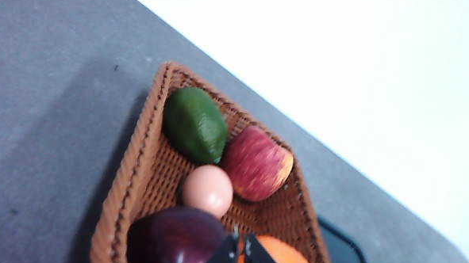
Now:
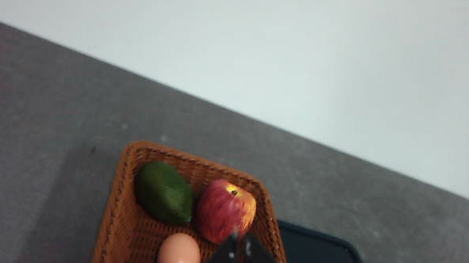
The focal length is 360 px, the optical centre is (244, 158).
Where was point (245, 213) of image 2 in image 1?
[283, 167]
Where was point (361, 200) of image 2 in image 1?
[363, 209]
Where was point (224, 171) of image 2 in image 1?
[256, 124]
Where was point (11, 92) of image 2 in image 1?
out of view
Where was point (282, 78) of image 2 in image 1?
[309, 67]
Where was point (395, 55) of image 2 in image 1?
[423, 73]
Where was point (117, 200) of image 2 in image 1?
[155, 105]
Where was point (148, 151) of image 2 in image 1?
[184, 77]
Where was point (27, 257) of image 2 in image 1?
[31, 142]
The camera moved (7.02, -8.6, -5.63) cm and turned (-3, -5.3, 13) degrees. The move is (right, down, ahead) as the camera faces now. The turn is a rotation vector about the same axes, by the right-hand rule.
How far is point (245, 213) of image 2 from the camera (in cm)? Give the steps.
Match in image 1: (283, 167)
Lens distortion: small
With the camera's turn undone = (283, 167) rotated by (3, 5.3, -13) degrees = (316, 135)
Disparity in y = 135 - 213 = -78 px
Pixels from centre = 135 - 158 = -23 px
Depth = (focal length * move down - pixels from centre * move ahead) / disparity = (360 * (-8.6) - (-23) * (-5.63)) / (-78) = (-3096 - 129.49) / (-78) = -3225.49 / (-78) = 41.4 cm
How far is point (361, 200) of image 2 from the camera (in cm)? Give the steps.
Match in image 1: (363, 209)
Lens distortion: small
With the camera's turn undone = (363, 209) rotated by (3, 5.3, -13) degrees = (407, 159)
Disparity in x = 407 - 361 = 46 px
Pixels from centre = 407 - 244 = 163 px
Depth = (focal length * move right - pixels from centre * move ahead) / disparity = (360 * 7.02 - 163 * (-5.63)) / 46 = (2527.2 - (-917.69)) / 46 = 3444.89 / 46 = 74.9 cm
